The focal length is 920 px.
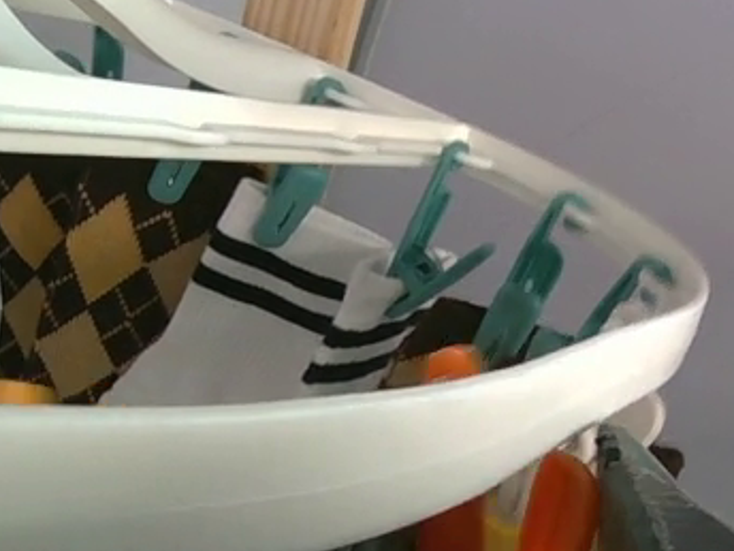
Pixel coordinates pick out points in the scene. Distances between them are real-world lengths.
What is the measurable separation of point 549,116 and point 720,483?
11.02 inches

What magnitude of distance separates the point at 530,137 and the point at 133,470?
23.34 inches

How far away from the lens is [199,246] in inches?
15.88

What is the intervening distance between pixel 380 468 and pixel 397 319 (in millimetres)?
244

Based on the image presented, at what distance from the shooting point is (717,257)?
56.5 centimetres

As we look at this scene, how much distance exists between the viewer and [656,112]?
1.913 feet

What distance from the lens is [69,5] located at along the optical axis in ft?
0.965

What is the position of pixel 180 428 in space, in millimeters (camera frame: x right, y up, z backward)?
(-18, -15, -92)

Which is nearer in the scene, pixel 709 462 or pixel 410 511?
pixel 410 511

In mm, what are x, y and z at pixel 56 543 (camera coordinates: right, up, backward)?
(-29, -26, -91)

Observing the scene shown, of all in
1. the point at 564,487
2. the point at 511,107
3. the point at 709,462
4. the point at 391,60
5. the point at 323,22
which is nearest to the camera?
the point at 564,487

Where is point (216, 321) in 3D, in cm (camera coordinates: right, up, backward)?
(-6.2, -2.0, -40.9)

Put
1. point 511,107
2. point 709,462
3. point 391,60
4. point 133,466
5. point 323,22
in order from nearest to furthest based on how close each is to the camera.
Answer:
point 133,466, point 323,22, point 709,462, point 511,107, point 391,60

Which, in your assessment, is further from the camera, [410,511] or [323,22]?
[323,22]

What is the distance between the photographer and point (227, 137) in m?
0.256

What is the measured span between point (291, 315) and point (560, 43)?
1.094 feet

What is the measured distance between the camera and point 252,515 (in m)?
0.096

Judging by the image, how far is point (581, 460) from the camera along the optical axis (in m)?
0.131

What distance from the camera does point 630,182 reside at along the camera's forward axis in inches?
23.70

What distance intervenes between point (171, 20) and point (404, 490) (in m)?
0.249

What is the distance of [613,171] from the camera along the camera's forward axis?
612 mm
